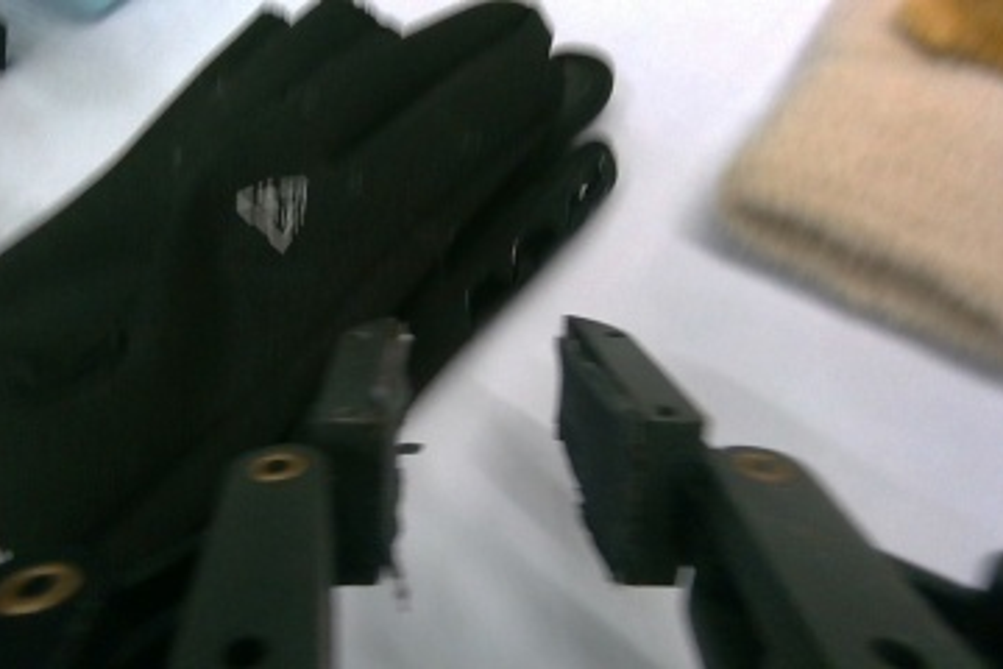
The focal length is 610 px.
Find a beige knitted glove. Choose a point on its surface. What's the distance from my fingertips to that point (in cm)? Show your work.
Where the fingertips would meet: pixel (475, 369), depth ≈ 11.2 cm
Beige knitted glove: pixel (870, 188), depth ≈ 12.2 cm
Forward = object depth - fingertip depth = 12.2 - 11.2 = 1.0 cm
Right of the fingertips ≈ 8.1 cm
Down from the fingertips ≈ -3.6 cm
Total distance = sqrt(forward^2 + right^2 + down^2) = sqrt(1.0^2 + 8.1^2 + (-3.6)^2) = 8.9 cm
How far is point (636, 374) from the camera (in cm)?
8.0
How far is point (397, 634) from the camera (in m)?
0.117
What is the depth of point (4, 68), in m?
0.241
